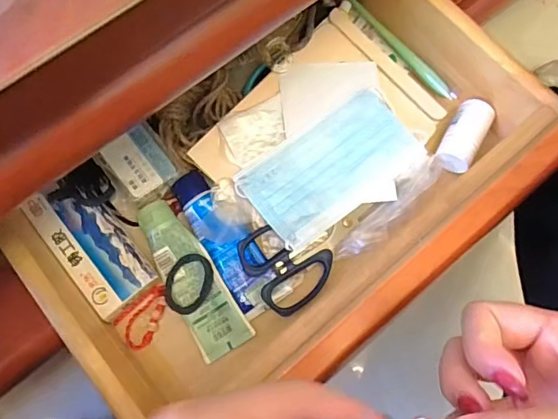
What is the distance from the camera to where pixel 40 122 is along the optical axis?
265 mm

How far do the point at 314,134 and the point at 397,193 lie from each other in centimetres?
10.3

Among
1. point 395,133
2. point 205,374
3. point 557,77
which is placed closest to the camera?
point 205,374

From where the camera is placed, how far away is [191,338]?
439 mm

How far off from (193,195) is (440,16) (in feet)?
0.981

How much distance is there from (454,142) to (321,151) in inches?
5.32

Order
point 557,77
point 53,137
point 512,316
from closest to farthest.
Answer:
1. point 512,316
2. point 53,137
3. point 557,77

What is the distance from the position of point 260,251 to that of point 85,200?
17.5 cm

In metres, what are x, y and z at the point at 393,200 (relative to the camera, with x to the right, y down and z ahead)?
(0.114, -0.009, 0.470)

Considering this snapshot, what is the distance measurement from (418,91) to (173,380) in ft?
1.267

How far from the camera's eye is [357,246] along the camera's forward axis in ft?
1.476

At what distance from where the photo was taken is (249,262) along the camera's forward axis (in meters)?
0.447

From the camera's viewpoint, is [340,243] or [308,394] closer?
[308,394]

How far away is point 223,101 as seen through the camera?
0.489m

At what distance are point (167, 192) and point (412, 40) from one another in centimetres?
31.0

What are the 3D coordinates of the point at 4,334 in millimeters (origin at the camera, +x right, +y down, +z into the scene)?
(-312, 141, 534)

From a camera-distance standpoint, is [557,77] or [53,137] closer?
[53,137]

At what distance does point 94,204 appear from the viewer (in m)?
0.453

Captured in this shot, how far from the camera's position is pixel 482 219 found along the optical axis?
32.3 cm

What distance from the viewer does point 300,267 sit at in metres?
0.444

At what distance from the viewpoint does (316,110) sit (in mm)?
477

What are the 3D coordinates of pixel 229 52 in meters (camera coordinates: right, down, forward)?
(-0.035, -0.110, 0.331)

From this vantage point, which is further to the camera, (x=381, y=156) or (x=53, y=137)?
(x=381, y=156)
